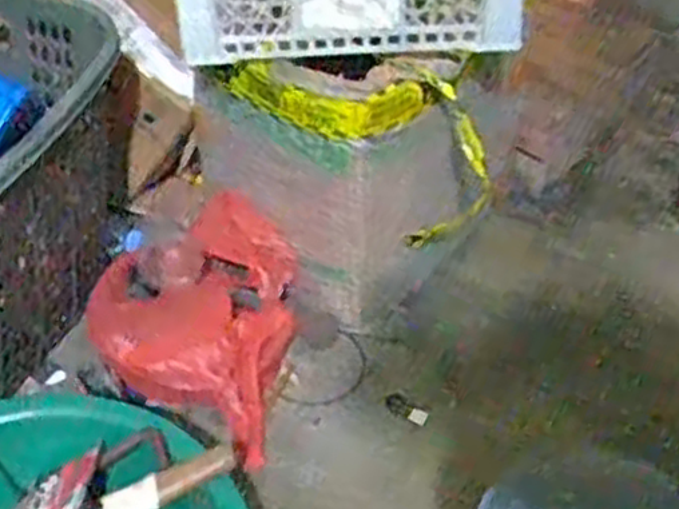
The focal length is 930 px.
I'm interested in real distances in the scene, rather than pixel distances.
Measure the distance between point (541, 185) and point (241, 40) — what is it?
1.631 feet

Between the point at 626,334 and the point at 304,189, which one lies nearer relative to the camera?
the point at 304,189

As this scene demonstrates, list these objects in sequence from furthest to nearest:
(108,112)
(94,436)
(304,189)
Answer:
(108,112)
(304,189)
(94,436)

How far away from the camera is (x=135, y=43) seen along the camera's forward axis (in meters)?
1.204

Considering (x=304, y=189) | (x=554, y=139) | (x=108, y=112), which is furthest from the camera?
(x=554, y=139)

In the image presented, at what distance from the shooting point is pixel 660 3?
1422mm

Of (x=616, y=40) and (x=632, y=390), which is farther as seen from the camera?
(x=616, y=40)

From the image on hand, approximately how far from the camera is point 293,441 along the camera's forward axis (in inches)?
36.77

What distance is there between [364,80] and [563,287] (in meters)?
0.350

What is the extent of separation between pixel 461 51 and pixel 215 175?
311 mm

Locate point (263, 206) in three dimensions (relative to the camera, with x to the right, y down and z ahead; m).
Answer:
(-0.079, -0.051, 0.971)

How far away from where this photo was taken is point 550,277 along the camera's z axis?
104.7 cm

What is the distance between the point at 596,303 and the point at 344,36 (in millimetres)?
428

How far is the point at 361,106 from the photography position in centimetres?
83.3

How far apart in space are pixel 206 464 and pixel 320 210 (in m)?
0.298

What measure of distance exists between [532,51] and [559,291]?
288mm

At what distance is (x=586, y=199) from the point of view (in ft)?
3.969

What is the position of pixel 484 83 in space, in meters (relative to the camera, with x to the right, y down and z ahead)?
(0.159, -0.190, 1.050)

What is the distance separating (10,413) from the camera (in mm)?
809

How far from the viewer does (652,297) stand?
41.64 inches

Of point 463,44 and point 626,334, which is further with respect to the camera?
point 626,334

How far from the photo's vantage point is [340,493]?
36.17 inches

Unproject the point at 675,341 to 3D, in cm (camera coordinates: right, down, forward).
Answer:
(36.0, 9.2, 106.6)
